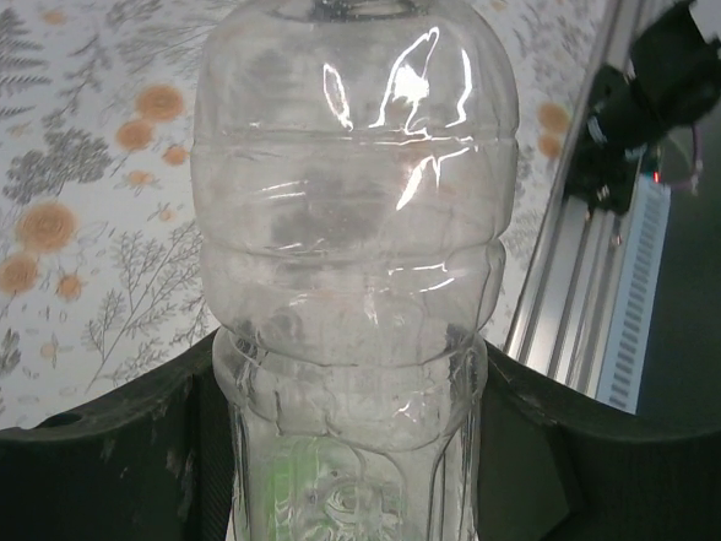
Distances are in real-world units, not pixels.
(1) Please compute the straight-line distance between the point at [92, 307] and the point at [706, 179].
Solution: About 65.3 centimeters
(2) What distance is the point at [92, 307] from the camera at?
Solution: About 35.2 centimeters
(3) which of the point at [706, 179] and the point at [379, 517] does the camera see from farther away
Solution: The point at [706, 179]
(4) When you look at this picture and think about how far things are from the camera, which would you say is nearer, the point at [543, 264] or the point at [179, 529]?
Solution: The point at [179, 529]
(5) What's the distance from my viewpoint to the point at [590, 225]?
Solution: About 49.8 centimeters
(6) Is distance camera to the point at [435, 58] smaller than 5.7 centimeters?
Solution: No
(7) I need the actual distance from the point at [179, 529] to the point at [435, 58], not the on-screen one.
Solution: About 9.4 centimeters
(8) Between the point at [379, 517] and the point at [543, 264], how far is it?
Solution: About 42.3 centimeters
